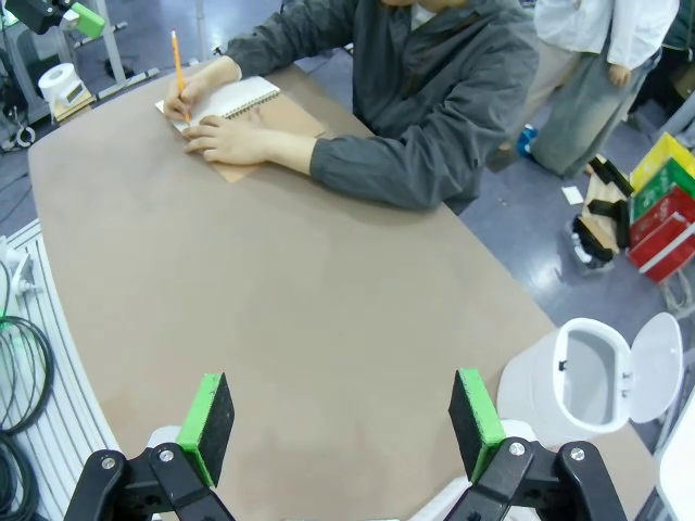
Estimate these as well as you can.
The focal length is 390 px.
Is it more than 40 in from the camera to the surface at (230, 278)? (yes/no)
No.
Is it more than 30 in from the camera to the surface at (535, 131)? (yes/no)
Yes.
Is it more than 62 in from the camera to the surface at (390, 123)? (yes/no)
No.
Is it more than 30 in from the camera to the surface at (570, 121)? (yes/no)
Yes.
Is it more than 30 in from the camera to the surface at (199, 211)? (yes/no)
No.
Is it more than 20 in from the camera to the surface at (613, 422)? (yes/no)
No.
